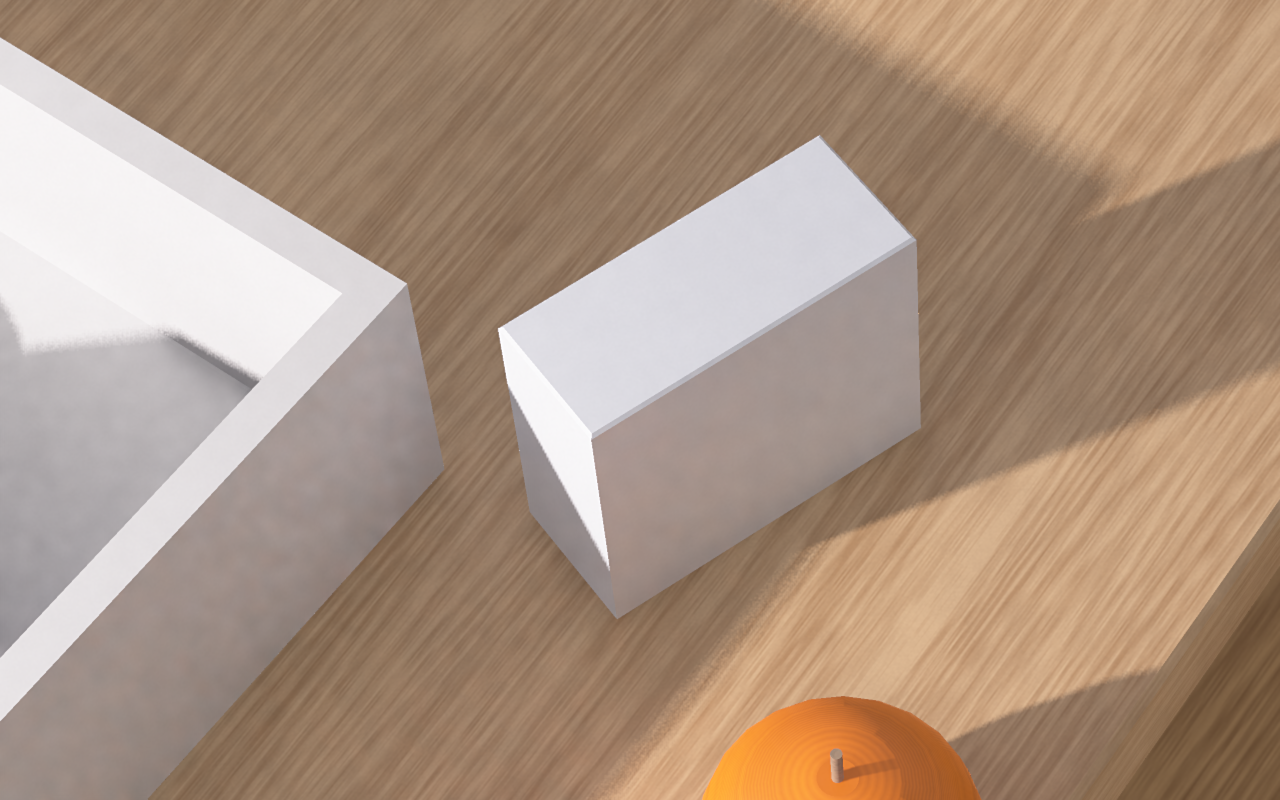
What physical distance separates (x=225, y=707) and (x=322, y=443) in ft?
0.225

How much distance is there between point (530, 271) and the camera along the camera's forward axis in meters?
0.990

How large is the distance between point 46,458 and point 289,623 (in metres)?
0.077

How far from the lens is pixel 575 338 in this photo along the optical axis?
886 millimetres

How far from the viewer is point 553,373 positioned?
0.881 meters

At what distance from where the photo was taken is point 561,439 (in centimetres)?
89.3

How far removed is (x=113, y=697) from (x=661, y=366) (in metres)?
0.136

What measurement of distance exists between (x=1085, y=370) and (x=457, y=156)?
0.536 feet

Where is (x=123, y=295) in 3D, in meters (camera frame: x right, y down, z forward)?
(-0.122, -0.025, 0.981)

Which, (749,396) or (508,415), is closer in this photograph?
(749,396)

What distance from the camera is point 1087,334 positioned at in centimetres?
96.9

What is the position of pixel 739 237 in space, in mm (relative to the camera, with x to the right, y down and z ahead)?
(21, -35, 897)

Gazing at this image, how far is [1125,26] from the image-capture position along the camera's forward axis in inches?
40.08

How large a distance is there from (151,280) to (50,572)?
0.072 metres

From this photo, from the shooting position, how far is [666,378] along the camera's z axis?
0.879 metres

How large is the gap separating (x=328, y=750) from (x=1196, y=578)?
198mm

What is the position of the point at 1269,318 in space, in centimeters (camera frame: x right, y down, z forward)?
(14.7, -1.9, 96.8)

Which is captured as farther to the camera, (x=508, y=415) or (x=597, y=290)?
(x=508, y=415)

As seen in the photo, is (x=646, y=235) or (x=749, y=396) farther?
(x=646, y=235)

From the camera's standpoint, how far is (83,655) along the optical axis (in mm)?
860

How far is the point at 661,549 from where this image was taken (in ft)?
3.032
